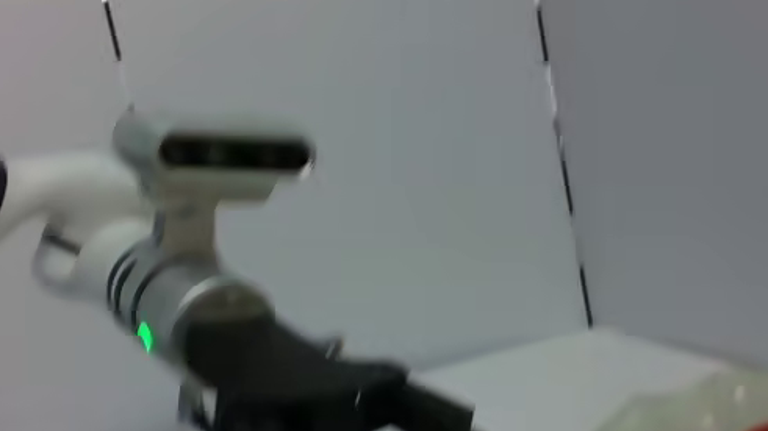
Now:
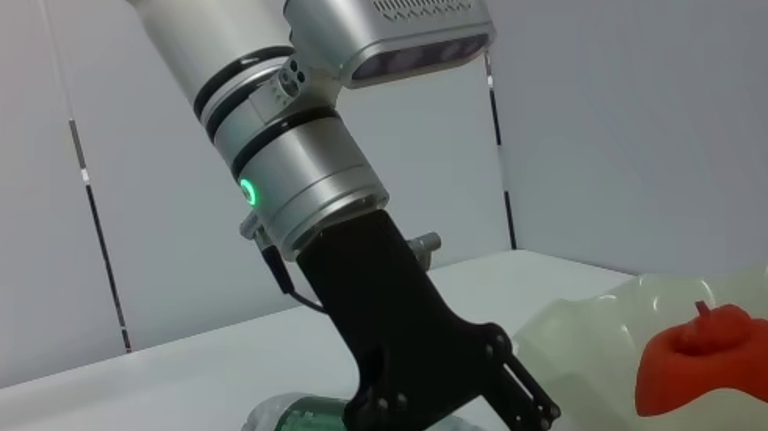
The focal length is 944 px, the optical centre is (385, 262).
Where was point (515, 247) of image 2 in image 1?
[591, 324]
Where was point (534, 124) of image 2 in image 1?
[608, 205]
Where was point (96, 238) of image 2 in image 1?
hidden
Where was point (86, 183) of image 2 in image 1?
hidden
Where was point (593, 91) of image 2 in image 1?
[668, 173]
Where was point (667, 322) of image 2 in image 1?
[755, 417]
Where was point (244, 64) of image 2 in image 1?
moved
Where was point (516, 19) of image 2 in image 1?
[588, 102]
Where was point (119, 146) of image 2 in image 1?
hidden
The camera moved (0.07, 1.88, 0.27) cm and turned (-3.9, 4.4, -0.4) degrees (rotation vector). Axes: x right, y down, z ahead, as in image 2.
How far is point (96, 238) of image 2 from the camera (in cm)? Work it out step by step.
Same point in image 1: hidden, so can't triangulate
Depth: about 88.6 cm
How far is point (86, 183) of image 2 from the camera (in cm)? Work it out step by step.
Same point in image 1: hidden, so can't triangulate
Depth: about 87.5 cm
